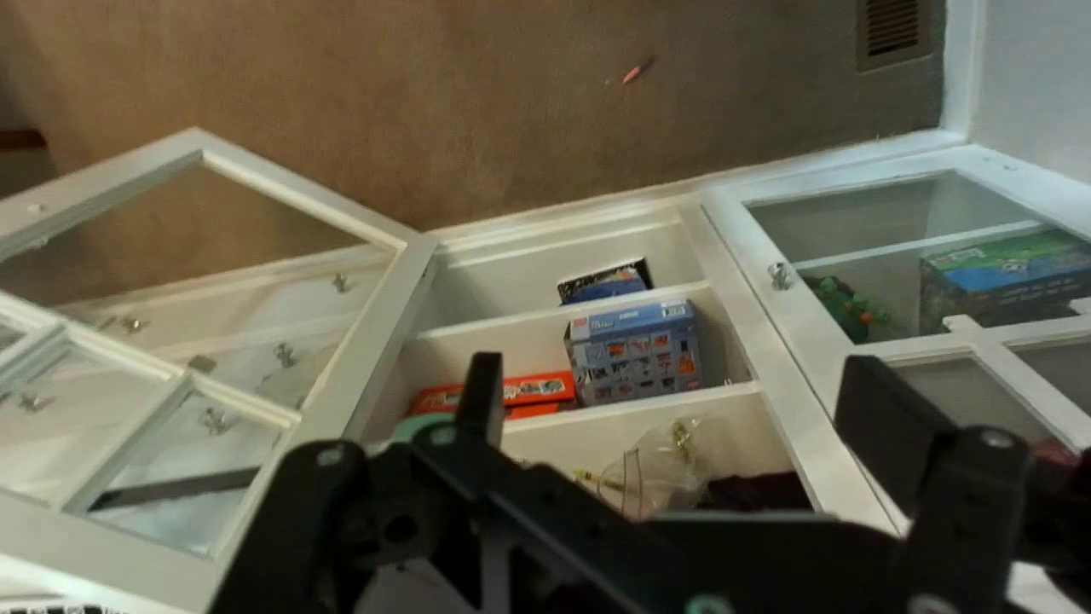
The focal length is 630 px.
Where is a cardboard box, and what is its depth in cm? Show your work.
Location: (634, 355)
Opposite edges: (571, 363), (696, 342)
Size in pixels = sqrt((696 - 571)^2 + (363 - 342)^2) = 127 px
True size ≈ 19.4 cm
Distance from the camera = focal length * true size / size in pixels = 630 * 19.4 / 127 = 96.2 cm
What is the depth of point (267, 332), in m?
1.09
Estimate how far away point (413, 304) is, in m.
1.09
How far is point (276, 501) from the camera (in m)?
0.10
